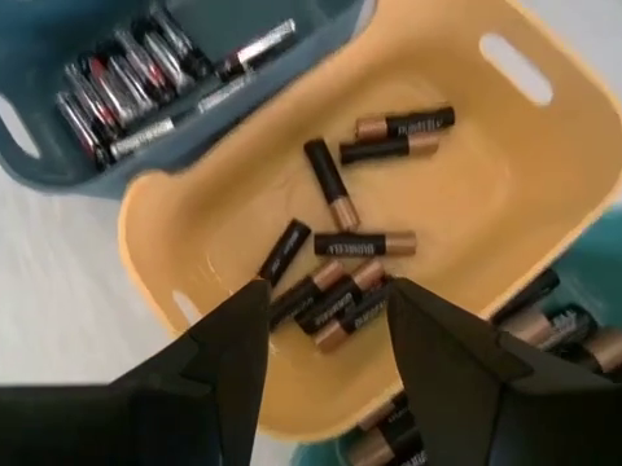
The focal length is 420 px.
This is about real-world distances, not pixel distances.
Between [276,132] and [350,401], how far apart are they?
0.356 feet

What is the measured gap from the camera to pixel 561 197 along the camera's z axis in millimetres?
153

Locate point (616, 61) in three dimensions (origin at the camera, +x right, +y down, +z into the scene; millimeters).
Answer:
(142, -80, 201)

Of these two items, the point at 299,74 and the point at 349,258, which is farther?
the point at 349,258

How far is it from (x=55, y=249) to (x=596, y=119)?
0.746 ft

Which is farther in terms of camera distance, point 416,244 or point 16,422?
point 416,244

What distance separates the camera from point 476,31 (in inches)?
6.22

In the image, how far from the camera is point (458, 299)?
5.87 inches

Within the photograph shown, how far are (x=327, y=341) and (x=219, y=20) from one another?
0.530 ft

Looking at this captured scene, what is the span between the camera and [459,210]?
0.19 metres

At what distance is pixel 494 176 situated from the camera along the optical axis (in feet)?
0.61

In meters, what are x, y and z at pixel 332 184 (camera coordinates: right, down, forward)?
(0.009, -0.021, 0.185)

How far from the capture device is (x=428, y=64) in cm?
18.3

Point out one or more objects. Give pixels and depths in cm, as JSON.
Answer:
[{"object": "orange tray", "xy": [551, 220], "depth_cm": 14.7}, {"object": "slate-blue tray", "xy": [34, 65], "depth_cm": 18.8}]

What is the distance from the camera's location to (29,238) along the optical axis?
0.20 metres

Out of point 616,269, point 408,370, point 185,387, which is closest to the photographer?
point 185,387

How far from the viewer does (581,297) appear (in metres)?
0.18

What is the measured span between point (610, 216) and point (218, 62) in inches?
6.68
